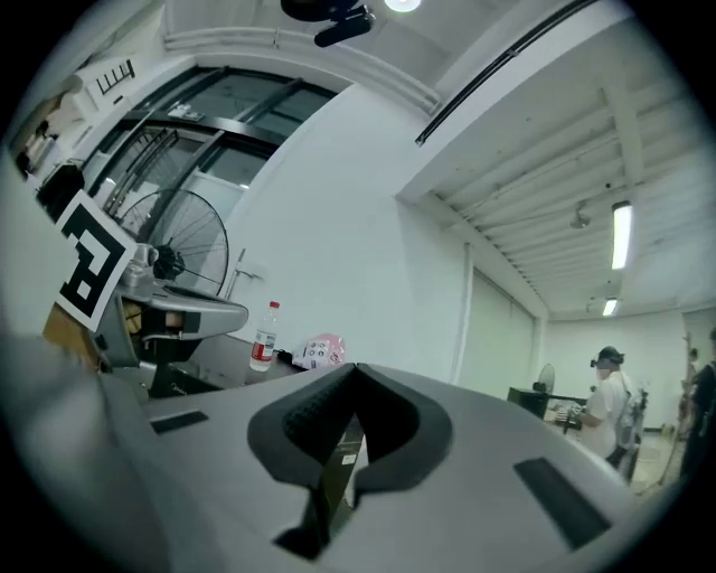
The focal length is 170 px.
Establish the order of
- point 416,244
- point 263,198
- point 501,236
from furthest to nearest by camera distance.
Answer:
point 501,236, point 416,244, point 263,198

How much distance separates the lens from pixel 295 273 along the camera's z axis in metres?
1.104

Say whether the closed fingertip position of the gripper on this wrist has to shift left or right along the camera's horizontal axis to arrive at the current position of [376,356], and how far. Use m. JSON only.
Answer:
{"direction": "right", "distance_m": 0.143}

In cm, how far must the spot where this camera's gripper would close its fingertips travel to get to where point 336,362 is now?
58.2

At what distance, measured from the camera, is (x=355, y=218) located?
1.332 metres

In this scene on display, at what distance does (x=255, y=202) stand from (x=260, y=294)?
0.675 meters

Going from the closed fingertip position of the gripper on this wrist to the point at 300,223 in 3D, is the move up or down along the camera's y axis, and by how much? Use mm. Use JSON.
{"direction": "up", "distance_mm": 488}

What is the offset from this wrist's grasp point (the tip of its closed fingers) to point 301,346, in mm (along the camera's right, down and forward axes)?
(-235, 214, 561)

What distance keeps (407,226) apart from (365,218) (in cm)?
44.8

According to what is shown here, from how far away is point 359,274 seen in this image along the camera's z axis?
128.1 centimetres

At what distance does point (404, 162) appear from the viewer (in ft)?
5.531

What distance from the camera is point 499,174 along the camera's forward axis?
1.098m

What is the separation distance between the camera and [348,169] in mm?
1380

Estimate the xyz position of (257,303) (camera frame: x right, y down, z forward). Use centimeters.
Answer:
(-64.6, 13.4, 98.5)

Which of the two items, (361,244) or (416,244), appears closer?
(361,244)

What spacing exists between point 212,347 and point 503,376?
3.891 metres

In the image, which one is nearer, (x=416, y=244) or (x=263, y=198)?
(x=263, y=198)

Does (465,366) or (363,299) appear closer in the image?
(363,299)

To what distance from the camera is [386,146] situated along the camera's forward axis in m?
1.628

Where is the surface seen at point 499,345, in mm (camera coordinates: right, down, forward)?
(2353, 1044, 2255)

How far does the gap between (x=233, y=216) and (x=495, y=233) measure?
2.756m

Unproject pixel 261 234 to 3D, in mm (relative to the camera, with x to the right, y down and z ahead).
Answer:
(-669, -332, 1043)

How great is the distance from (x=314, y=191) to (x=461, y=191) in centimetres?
144.4

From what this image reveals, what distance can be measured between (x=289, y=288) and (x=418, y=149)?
1.703 meters

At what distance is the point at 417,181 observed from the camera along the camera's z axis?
1.286 meters

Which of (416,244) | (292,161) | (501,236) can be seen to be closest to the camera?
(292,161)

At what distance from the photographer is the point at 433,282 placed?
1568 millimetres
